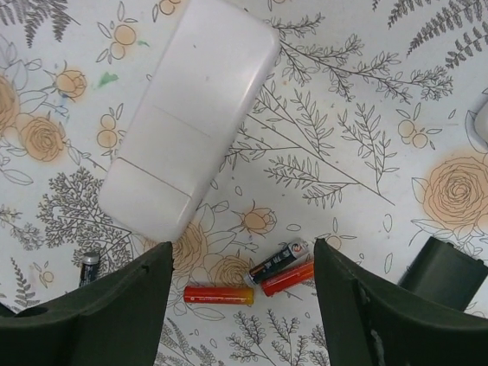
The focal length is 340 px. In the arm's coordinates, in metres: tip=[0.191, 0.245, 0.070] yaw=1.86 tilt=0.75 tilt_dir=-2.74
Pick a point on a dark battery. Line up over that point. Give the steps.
Dark battery: at (298, 248)
Going straight down, the gripper lands at: (254, 226)
Error right in the image ≈ 0.026 m
Error up in the image ≈ -0.011 m
Image right, in the arm's axes = (cos(yaw), sin(yaw)) = (cos(1.86), sin(1.86)) = (-0.285, 0.958)
Image up, in the arm's axes = (-sin(yaw), cos(yaw)) = (-0.958, -0.285)
Move = error right × image right + error up × image up = 0.026 × (-0.285, 0.958) + (-0.011) × (-0.958, -0.285) = (0.003, 0.028) m
New position = tip + move = (0.191, 0.245) + (0.003, 0.028) = (0.194, 0.273) m
Length of the move = √(0.003² + 0.028²) = 0.028 m
Lined up before the move (within 0.02 m)? 0.028 ≥ 0.02, so no
